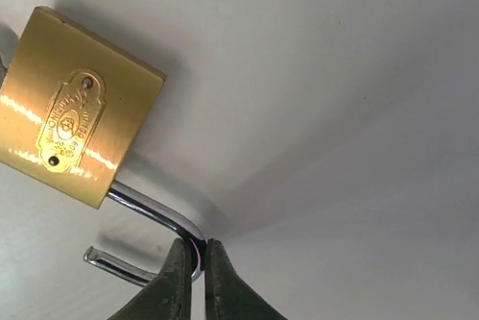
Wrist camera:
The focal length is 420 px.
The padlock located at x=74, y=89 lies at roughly 4.4 in from the camera.
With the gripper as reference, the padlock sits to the left.
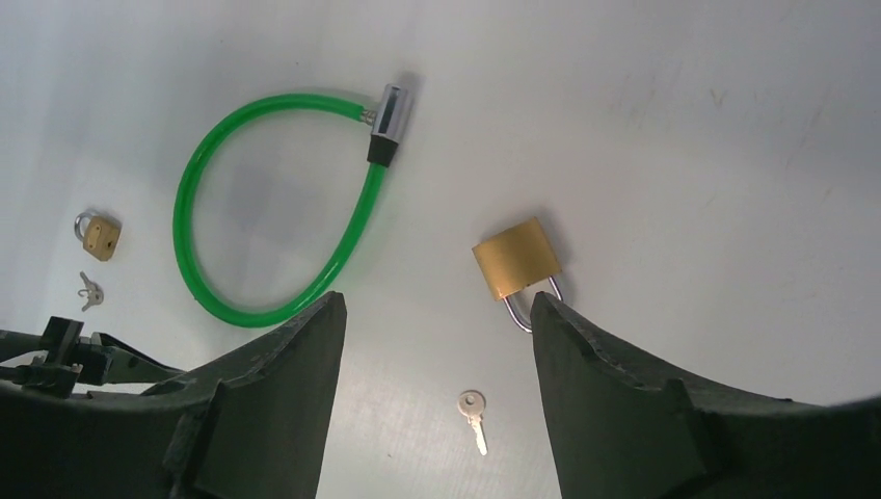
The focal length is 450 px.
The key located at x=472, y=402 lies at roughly 12.4 in from the camera.
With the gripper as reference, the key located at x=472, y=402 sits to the right.
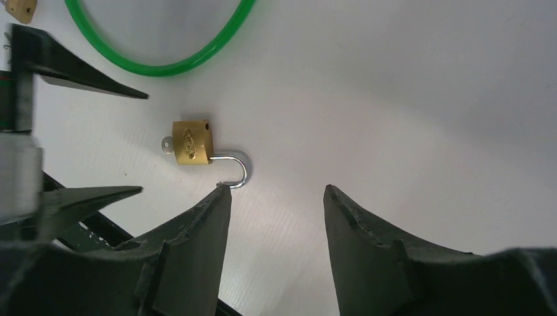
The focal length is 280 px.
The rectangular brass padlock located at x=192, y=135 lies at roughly 11.6 in from the camera.
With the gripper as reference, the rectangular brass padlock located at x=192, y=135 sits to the left.
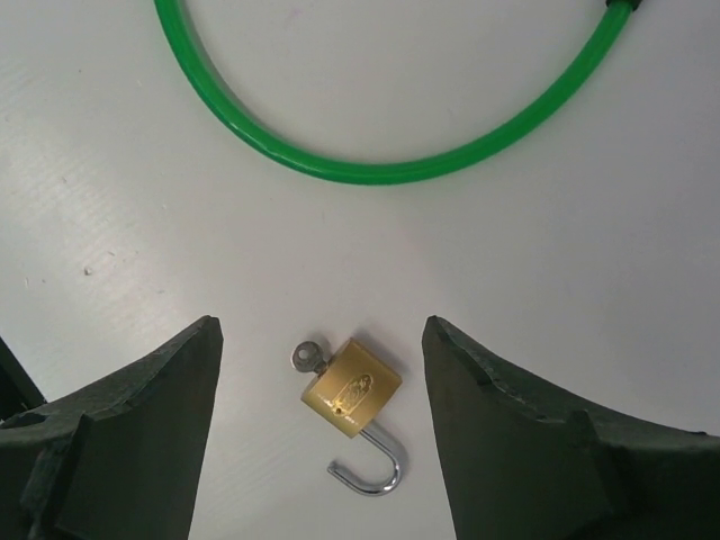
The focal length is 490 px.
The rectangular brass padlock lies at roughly 11.0 in from the camera.
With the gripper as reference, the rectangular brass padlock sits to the right.
